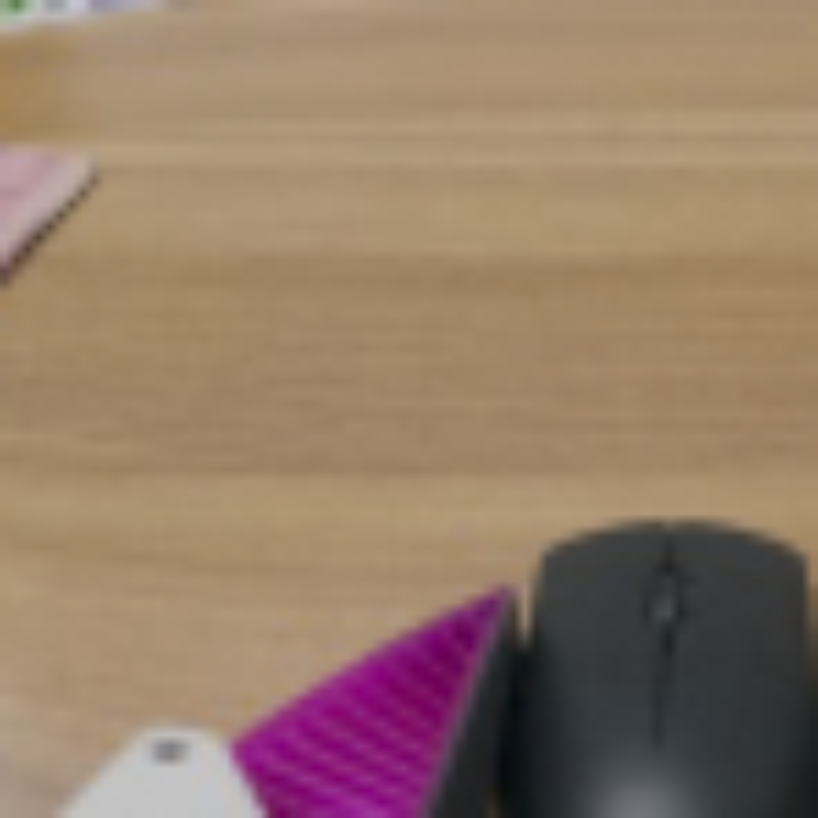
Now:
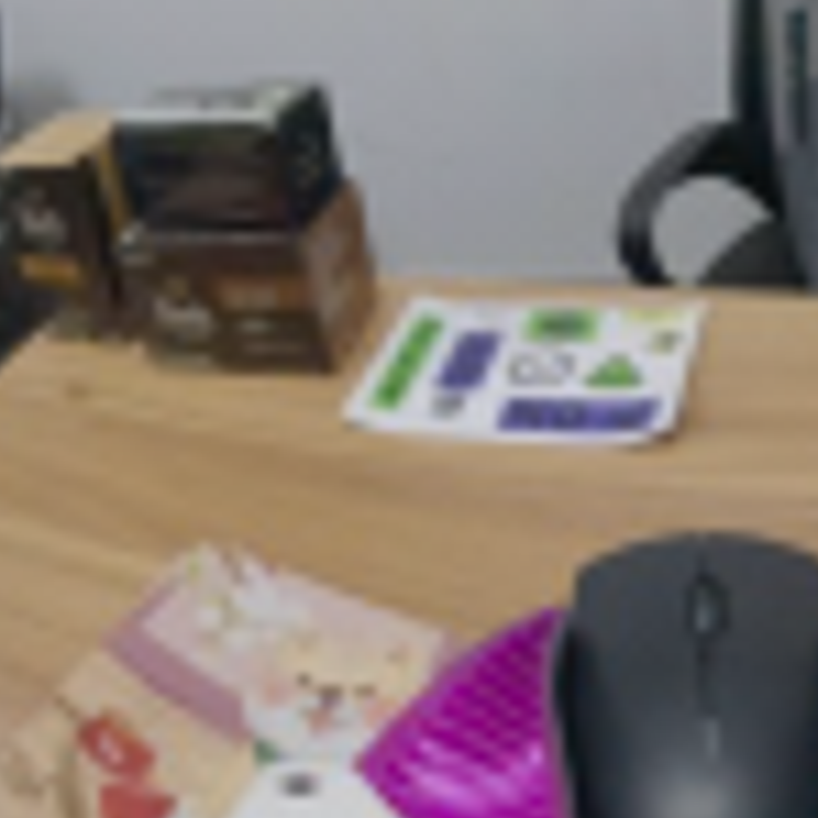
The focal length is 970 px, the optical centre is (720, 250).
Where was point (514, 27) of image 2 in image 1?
out of view
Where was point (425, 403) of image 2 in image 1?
[40, 6]
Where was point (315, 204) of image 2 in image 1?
out of view
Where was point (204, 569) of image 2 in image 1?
out of view
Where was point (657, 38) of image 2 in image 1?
out of view
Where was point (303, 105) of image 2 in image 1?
out of view
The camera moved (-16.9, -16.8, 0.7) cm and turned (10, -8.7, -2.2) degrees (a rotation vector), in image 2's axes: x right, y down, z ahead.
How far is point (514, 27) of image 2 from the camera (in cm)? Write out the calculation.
In image 1: out of view, so can't triangulate
Estimated depth ~ 174.4 cm
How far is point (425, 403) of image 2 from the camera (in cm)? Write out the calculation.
In image 1: (40, 6)
Lens distortion: too large to triangulate
Estimated depth ~ 55.2 cm
